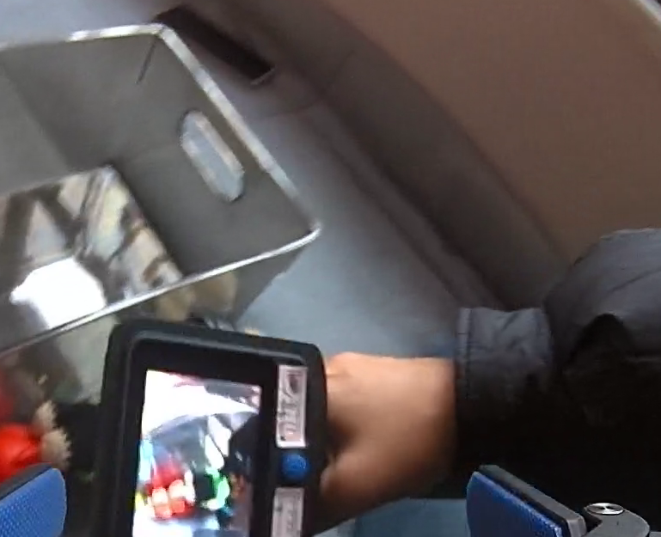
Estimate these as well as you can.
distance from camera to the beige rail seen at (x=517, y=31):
59 cm
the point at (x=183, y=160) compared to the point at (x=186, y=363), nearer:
the point at (x=186, y=363)
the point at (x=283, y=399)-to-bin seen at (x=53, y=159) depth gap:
28 cm
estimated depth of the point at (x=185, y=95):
44 cm
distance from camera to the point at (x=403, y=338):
56 cm
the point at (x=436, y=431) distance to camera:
23 cm
